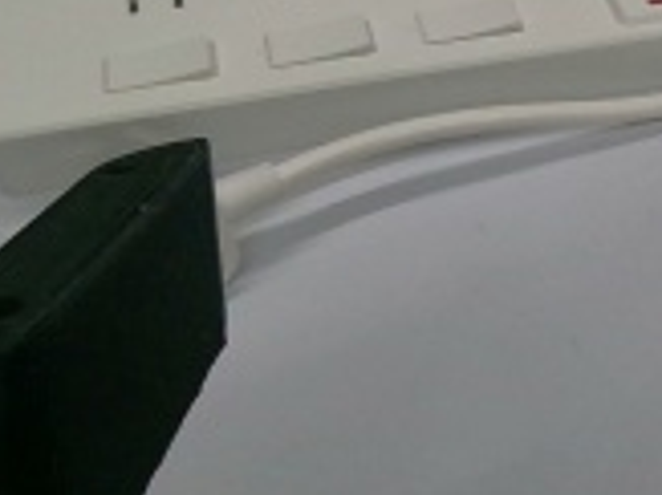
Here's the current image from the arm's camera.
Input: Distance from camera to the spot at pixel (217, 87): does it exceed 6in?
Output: yes
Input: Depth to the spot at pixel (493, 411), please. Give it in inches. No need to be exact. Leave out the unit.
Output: 9
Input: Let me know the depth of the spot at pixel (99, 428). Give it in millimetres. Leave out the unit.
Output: 84
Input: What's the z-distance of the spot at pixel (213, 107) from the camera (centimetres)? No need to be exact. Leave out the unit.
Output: 25
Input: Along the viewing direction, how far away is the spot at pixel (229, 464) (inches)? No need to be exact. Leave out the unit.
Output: 9
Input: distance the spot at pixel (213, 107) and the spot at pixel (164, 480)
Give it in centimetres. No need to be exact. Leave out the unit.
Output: 10
